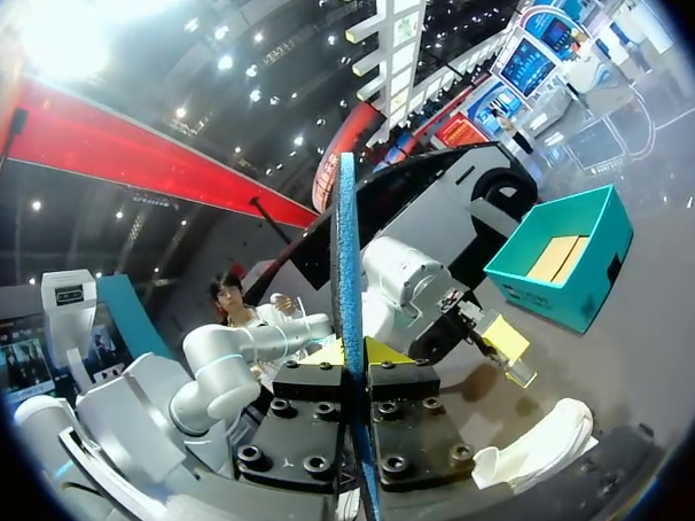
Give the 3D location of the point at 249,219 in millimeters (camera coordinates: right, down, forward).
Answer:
(-2827, -1149, 6547)

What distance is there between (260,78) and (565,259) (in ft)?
19.722

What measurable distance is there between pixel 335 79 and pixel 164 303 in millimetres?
8381

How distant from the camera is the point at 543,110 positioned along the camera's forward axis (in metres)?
3.413

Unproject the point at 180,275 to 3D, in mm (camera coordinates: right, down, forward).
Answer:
(-5300, 544, 6420)

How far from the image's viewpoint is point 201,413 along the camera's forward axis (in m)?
0.394

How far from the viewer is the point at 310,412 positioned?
0.072m

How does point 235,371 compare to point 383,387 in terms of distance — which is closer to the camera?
point 383,387

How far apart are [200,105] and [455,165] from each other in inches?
202.58

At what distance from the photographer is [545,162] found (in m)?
3.103

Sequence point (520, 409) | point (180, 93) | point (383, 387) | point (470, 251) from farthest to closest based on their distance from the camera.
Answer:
1. point (180, 93)
2. point (470, 251)
3. point (520, 409)
4. point (383, 387)

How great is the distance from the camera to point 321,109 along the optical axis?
18.964ft

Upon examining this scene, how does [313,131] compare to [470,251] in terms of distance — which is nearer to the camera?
[470,251]

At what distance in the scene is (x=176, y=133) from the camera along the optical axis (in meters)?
3.862

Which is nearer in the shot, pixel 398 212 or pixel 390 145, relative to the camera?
pixel 398 212

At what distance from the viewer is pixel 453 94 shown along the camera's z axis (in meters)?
6.134

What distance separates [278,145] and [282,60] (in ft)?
7.828

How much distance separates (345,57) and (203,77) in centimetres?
359.0

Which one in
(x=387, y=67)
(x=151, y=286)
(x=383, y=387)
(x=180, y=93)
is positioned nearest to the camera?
(x=383, y=387)

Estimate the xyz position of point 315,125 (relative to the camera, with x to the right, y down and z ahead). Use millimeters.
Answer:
(-929, -3815, 6138)

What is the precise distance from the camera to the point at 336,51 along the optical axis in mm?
4389

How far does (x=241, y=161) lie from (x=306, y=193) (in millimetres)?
2222

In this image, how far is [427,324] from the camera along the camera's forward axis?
0.907ft
